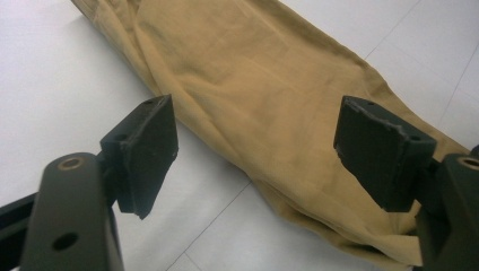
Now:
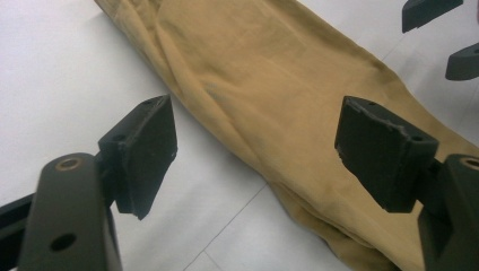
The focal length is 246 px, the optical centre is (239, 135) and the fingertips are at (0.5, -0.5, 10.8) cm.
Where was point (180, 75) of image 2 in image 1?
[160, 75]
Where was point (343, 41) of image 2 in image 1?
[326, 40]
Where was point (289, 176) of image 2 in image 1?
[271, 173]
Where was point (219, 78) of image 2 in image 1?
[199, 78]
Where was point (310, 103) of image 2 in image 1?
[291, 101]
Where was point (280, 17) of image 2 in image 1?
[262, 17]
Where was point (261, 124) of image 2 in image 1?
[242, 123]
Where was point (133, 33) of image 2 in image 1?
[112, 35]
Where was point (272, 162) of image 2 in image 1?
[254, 159]
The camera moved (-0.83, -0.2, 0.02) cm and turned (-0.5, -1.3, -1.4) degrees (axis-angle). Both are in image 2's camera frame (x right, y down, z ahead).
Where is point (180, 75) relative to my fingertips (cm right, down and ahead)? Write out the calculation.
Match in image 1: (160, 75)
Lens distortion: small
Corrected for the turn = (160, 75) rotated by (0.5, 1.3, 1.4) degrees = (167, 71)
Shift in x = 167 - 180 = -13 px
Pixels from centre = 167 - 239 = -72 px
Depth = (focal length × move right - pixels from centre × move ahead) / shift = (246 × (-0.83) - (-72) × 0.02) / (-13) = (-204.18 - (-1.44)) / (-13) = -202.74 / (-13) = 15.6 cm
Right of the camera = (x - centre x) × depth / focal length = (180 - 239) × 15.6 / 246 = -3.7 cm
Down from the camera = (y - centre y) × depth / focal length = (75 - 135) × 15.6 / 246 = -3.8 cm
From the fingertips = (right, down, depth) - fingertips = (-3.7, -3.8, 15.6) - (0.5, -0.5, 10.8) = (-4.2, -3.3, 4.8) cm
Would closing now pinch that exact spot? no
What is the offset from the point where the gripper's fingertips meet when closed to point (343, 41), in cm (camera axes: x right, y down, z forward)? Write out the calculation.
Match in image 1: (326, 40)
Lens distortion: small
Corrected for the turn = (326, 40) rotated by (0.5, 1.3, 1.4) degrees = (335, 39)
Shift in x = 335 - 343 = -8 px, too small to triangulate
Depth by eye ≈ 22.8 cm
Right of the camera ≈ 9.8 cm
Down from the camera ≈ -8.8 cm
From the fingertips = (right, down, depth) - fingertips = (9.8, -8.8, 22.8) - (0.5, -0.5, 10.8) = (9.3, -8.3, 12.0) cm
Would closing now pinch that exact spot? no
